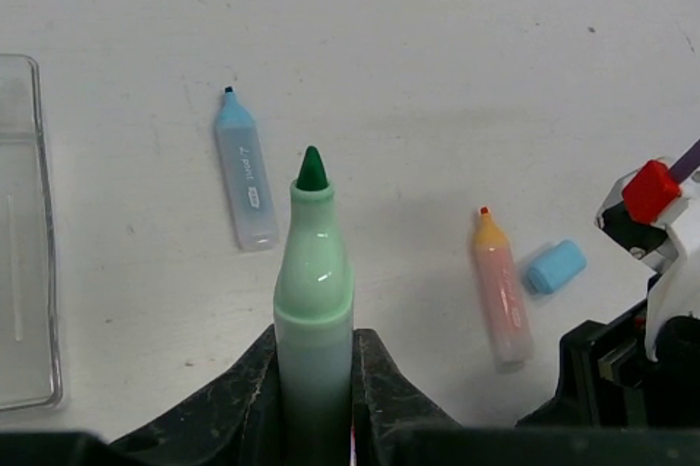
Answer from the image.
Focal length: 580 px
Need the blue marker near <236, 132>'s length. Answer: 10.2 cm
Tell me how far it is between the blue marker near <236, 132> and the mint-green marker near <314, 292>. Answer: 26.4 cm
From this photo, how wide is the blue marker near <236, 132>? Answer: 2.3 cm
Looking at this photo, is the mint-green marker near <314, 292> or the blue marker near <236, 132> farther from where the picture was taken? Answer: The blue marker
